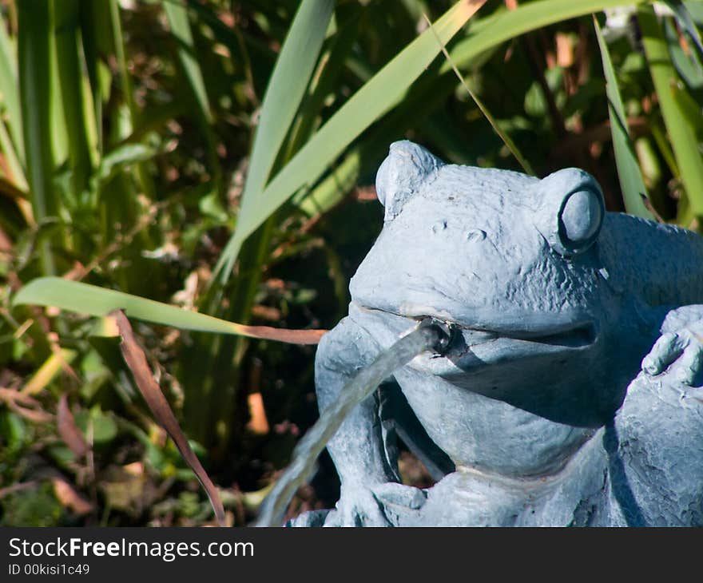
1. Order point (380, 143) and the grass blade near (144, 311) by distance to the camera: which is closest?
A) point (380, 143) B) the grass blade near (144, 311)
B) the grass blade near (144, 311)
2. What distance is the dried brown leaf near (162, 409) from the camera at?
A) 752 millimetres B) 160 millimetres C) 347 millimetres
A) 752 millimetres
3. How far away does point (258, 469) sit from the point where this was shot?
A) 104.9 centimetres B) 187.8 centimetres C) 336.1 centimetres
A) 104.9 centimetres
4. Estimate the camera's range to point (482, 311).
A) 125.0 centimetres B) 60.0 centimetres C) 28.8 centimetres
B) 60.0 centimetres
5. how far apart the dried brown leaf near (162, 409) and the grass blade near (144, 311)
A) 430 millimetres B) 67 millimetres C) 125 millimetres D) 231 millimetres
B) 67 millimetres
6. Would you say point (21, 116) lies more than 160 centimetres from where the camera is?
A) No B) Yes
A) No
